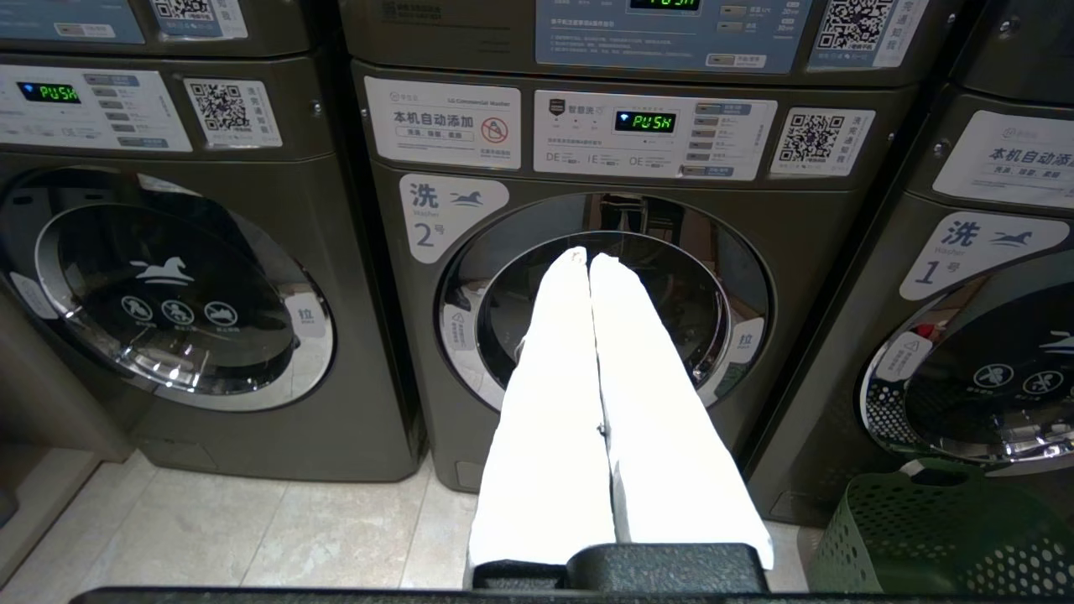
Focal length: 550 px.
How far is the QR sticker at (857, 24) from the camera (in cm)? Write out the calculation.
Real span: about 6.6 cm
Endpoints: (821, 23), (883, 26)
Span in pixels = sqrt((883 - 821)^2 + (26 - 23)^2) = 62 px
Depth = focal length * real span / span in pixels = 550 * 6.6 / 62 = 58.5 cm
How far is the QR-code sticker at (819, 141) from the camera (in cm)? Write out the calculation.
Real span: about 10.4 cm
Endpoints: (779, 140), (862, 143)
Span in pixels = sqrt((862 - 779)^2 + (143 - 140)^2) = 83 px
Depth = focal length * real span / span in pixels = 550 * 10.4 / 83 = 68.9 cm
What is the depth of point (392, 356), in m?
1.079
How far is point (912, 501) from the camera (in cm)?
106.1
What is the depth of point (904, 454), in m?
0.999
